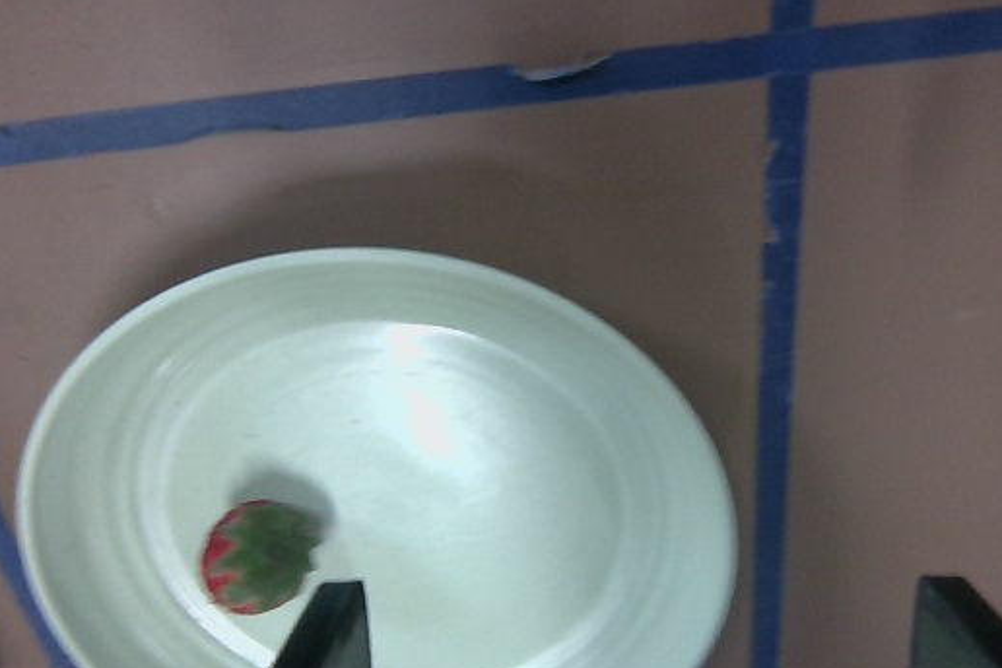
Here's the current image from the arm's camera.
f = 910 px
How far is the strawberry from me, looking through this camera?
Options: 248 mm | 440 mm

248 mm

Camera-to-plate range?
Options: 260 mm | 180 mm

260 mm

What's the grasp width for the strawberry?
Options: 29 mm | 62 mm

29 mm

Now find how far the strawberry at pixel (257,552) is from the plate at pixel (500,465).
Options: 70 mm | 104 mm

70 mm

